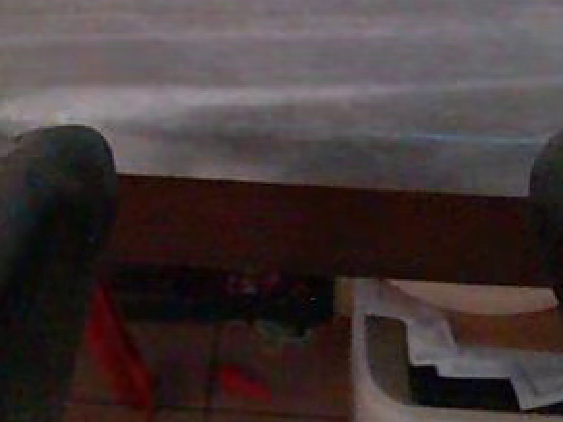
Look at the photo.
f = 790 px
shallower of the point at [70, 314] and the point at [91, 91] = the point at [70, 314]
estimated 3D distance, the point at [2, 64] to the point at [428, 91] = 0.09 meters
range the point at [70, 314] to the point at [550, 80] = 0.11 meters
dist the point at [91, 91] to the point at [546, 39] = 0.10 meters
distance camera to the point at [546, 39] = 0.17 meters
the point at [329, 66] z-depth = 0.16 meters
estimated depth of the point at [550, 80] = 0.16 meters
camera-to-point at [2, 64] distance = 0.16 meters
